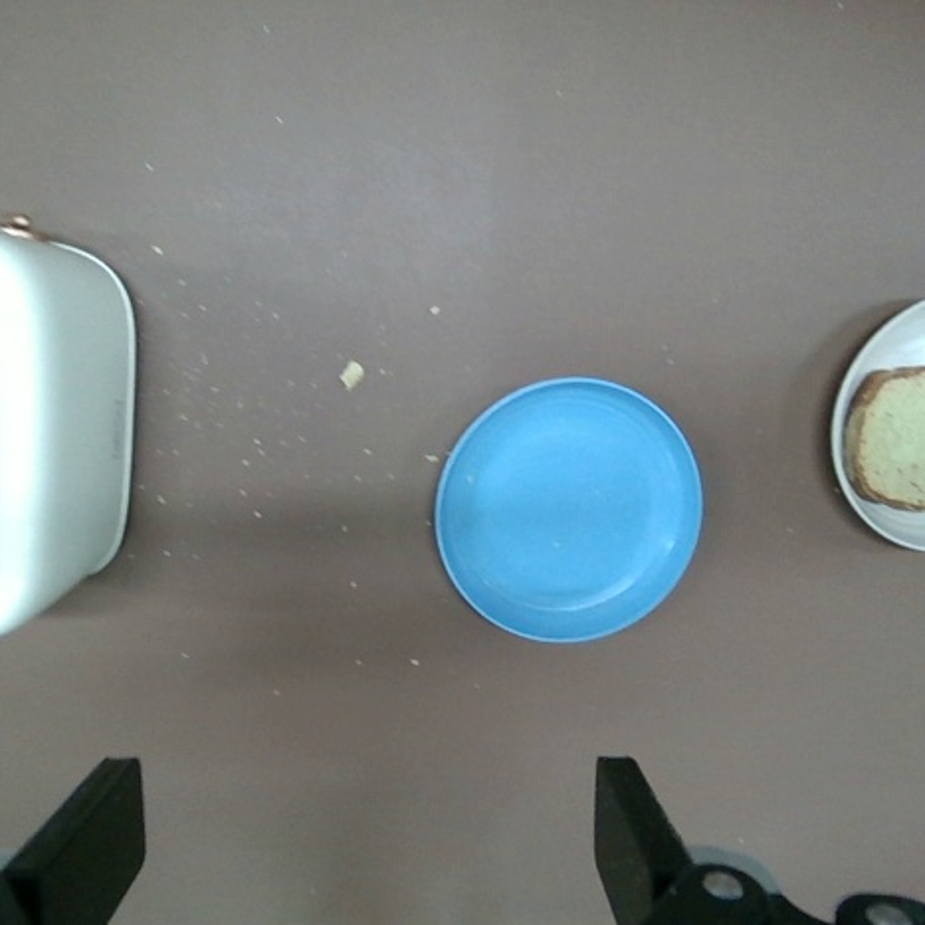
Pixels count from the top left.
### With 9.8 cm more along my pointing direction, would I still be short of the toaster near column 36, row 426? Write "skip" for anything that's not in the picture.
Yes

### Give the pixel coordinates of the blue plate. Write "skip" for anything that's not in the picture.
column 567, row 508

